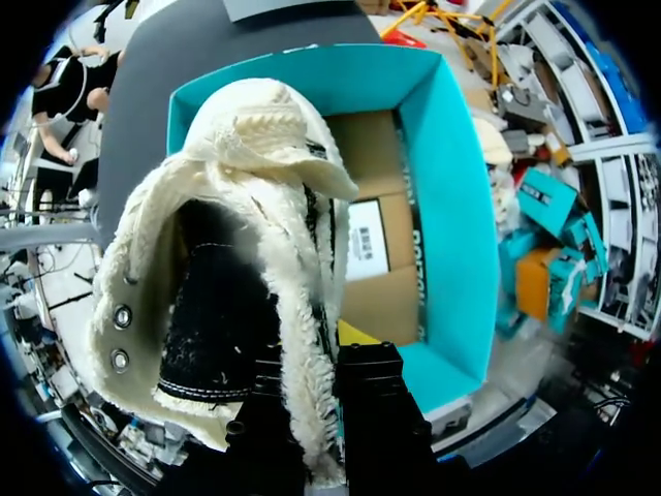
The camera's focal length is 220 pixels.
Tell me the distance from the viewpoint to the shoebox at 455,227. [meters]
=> 0.221 metres
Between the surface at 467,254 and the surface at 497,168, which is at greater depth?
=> the surface at 497,168
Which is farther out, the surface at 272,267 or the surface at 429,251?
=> the surface at 429,251
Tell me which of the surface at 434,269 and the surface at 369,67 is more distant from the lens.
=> the surface at 434,269
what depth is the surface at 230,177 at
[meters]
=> 0.072 metres
